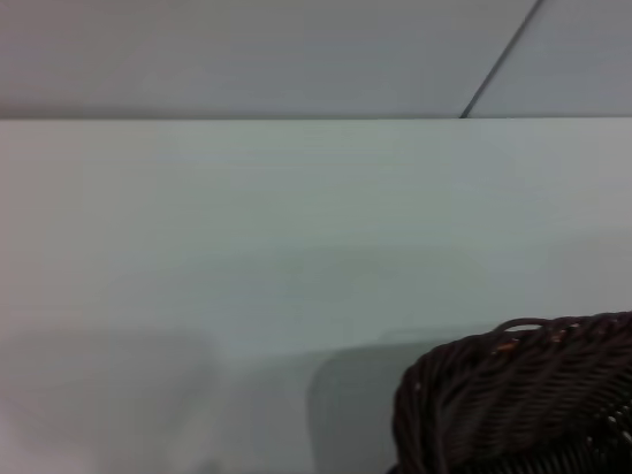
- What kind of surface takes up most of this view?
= It is a plain, smooth, pale surface with soft shadows on it.
- What's the depth of the point at pixel (223, 25) in this frame in mm? A rough figure will do. Leave out the unit.
= 381
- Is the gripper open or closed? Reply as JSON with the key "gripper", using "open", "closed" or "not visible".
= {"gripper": "not visible"}
- What distance is the spot at (421, 214) from the camera at in mm? A rough figure will do. Leave out the unit.
= 455
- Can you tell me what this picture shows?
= A dark brown woven basket is partly visible in the lower right corner, with a mostly bare, light-coloured area around it and a grey area along the top.
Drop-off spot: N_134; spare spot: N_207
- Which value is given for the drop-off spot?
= N_134
